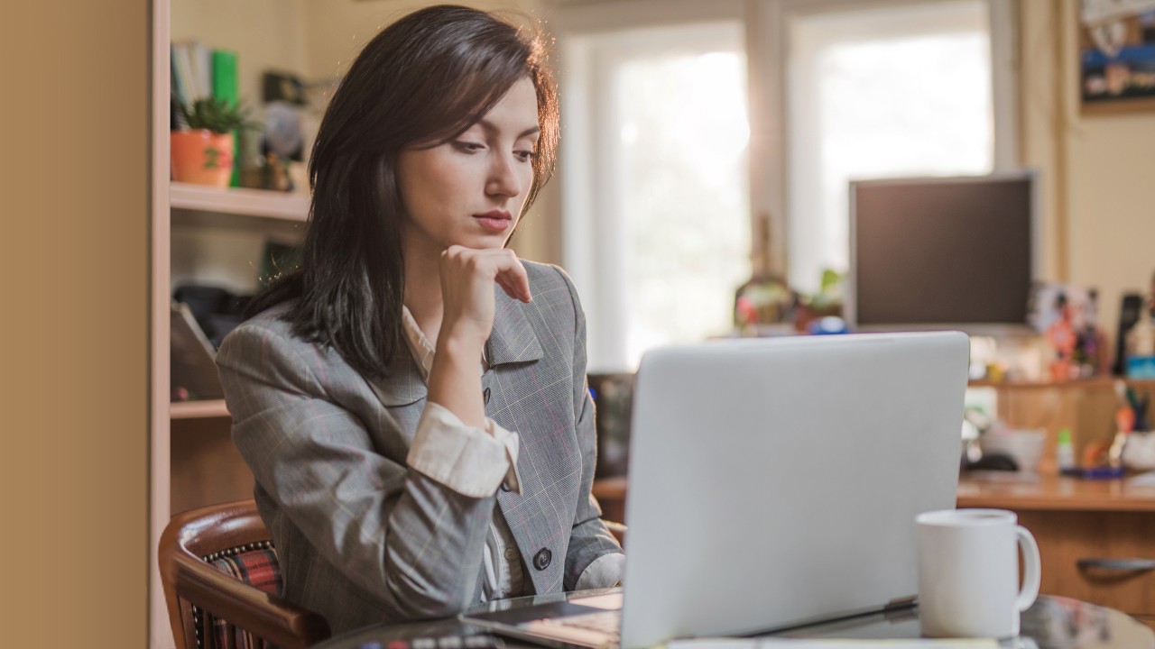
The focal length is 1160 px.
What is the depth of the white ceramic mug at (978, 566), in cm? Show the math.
Edges: (978, 509), (978, 638)
True size ~ 9.3 cm
Size in the image = 638 - 509 = 129 px
Distance = focal length * true size / size in the image = 1160 * 9.3 / 129 = 83.6 cm
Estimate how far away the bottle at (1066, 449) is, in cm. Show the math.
Edges: (1063, 428), (1066, 471)
True size ~ 9.4 cm
Size in the image = sqrt((1066 - 1063)**2 + (471 - 428)**2) = 43 px
Distance = focal length * true size / size in the image = 1160 * 9.4 / 43 = 253.6 cm
